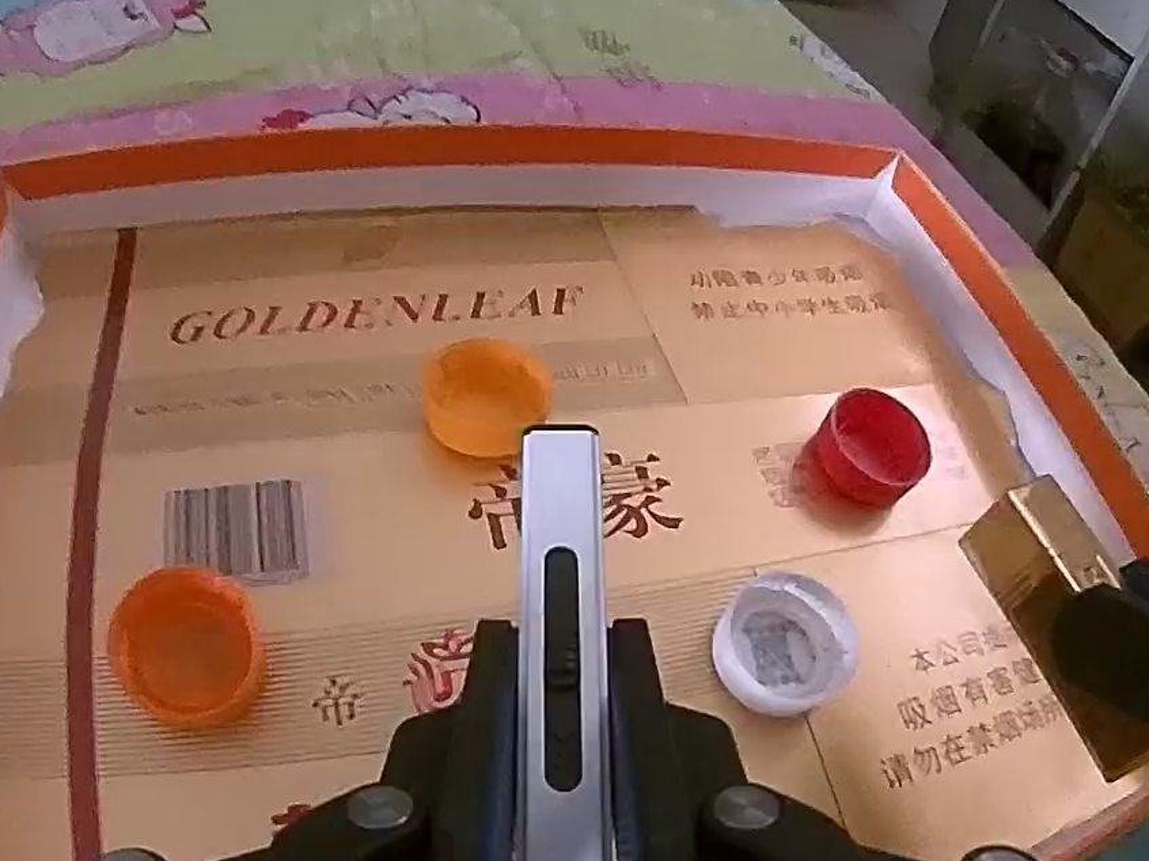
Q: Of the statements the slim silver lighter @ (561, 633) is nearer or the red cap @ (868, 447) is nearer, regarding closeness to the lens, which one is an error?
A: the red cap is nearer
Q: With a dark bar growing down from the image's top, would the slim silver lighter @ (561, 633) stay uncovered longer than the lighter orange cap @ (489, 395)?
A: yes
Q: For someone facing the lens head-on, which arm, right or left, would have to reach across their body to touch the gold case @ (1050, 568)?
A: right
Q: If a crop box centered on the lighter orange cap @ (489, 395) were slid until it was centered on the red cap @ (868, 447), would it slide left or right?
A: right
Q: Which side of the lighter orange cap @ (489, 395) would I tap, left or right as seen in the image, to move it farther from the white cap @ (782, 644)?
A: right
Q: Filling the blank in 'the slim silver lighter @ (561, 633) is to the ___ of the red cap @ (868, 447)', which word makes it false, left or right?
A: right
